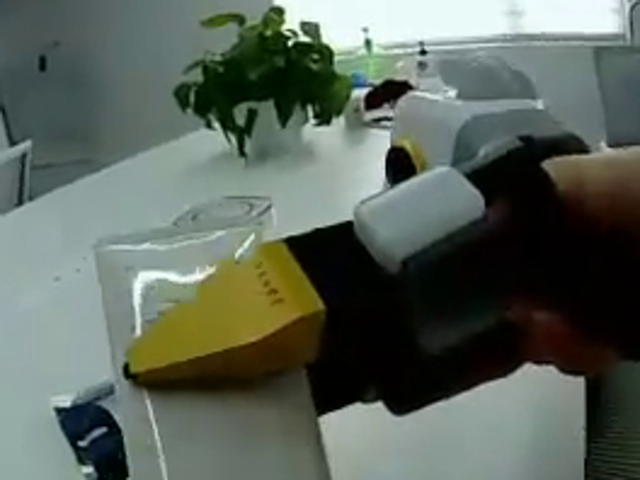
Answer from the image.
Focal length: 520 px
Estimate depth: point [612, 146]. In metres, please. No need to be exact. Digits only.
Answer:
1.5
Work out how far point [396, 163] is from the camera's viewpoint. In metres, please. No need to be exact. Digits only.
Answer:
0.2
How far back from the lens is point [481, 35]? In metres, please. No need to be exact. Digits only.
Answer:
2.2
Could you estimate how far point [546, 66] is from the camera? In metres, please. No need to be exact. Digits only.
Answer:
2.1
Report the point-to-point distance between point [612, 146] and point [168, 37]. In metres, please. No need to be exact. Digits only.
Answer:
2.3
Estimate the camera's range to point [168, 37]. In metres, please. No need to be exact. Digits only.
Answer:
2.7
